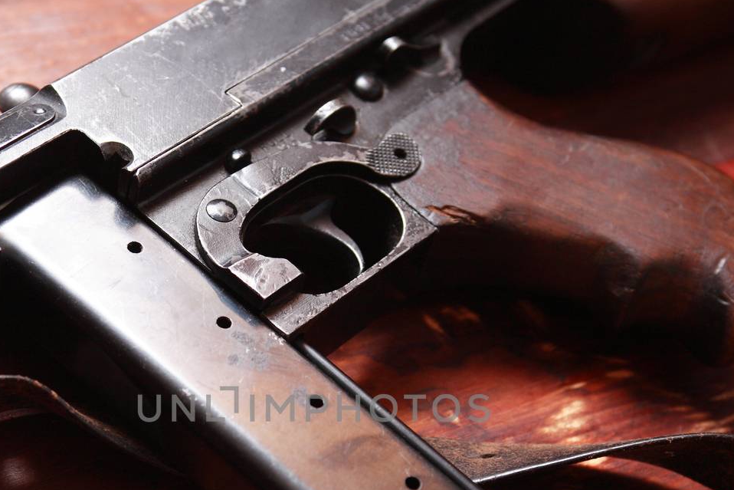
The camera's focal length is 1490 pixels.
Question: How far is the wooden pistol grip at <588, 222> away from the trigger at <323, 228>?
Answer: 0.073 meters

